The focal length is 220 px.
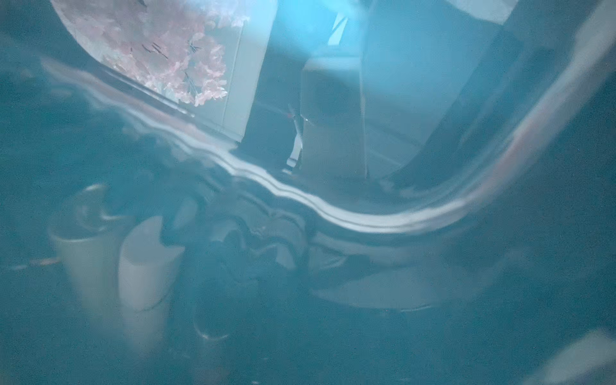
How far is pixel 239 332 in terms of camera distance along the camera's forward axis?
5.9cm

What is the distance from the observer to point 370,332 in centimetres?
6.2

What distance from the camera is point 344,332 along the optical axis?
0.072 m

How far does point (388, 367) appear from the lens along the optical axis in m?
0.057

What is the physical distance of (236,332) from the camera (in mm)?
59

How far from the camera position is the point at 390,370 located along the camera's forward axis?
0.057 m

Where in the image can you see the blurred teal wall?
(333, 317)

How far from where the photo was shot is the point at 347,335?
0.062 meters
